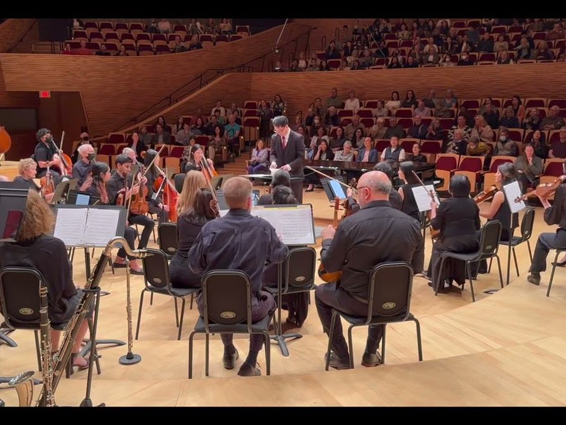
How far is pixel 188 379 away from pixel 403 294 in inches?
55.0

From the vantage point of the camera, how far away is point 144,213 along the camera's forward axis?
21.8ft

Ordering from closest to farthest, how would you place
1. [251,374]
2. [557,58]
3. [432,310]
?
[251,374]
[432,310]
[557,58]

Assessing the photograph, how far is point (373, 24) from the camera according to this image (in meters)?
17.0

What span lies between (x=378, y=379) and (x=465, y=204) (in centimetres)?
264

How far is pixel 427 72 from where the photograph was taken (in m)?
14.3

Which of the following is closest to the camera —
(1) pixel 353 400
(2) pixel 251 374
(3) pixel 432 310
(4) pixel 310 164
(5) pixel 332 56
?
(1) pixel 353 400

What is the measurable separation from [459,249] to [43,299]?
402 cm

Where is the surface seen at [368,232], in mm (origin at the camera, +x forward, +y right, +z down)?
(3623, 512, 121)

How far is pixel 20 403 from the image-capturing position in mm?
2620

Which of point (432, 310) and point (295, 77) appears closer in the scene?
point (432, 310)

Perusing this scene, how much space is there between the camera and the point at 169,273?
4385mm

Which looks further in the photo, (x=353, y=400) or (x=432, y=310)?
(x=432, y=310)

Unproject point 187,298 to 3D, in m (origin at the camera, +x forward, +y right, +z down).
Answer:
(5.64, -0.91, 0.82)

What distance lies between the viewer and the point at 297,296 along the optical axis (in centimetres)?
496

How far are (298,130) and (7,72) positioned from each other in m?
7.17

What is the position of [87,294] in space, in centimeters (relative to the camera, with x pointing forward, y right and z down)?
(277, -93, 39)

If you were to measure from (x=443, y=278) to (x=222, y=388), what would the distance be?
10.8 ft

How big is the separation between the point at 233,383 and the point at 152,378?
79cm

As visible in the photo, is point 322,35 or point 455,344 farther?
point 322,35

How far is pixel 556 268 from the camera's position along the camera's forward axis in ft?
20.5

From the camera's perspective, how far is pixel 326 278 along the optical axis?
3.85 metres

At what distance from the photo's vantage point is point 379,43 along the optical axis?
16364 millimetres
